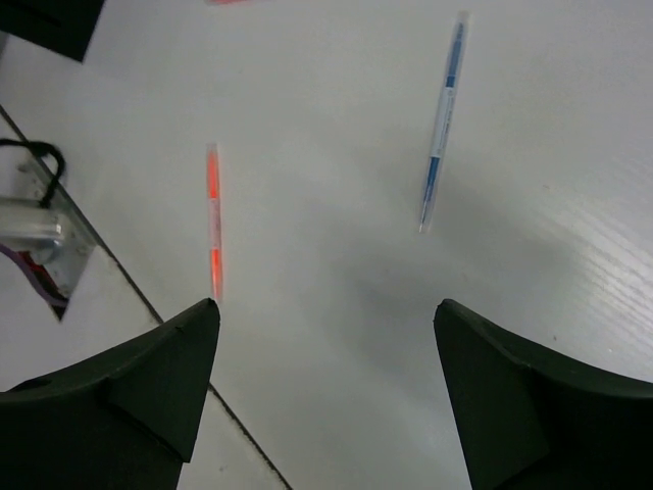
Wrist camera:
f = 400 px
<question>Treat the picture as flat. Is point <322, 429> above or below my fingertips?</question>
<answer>below</answer>
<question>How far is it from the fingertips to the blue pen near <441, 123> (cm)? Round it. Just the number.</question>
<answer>19</answer>
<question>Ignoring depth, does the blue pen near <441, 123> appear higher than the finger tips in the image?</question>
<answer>yes</answer>
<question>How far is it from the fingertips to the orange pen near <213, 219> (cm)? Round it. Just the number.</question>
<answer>26</answer>
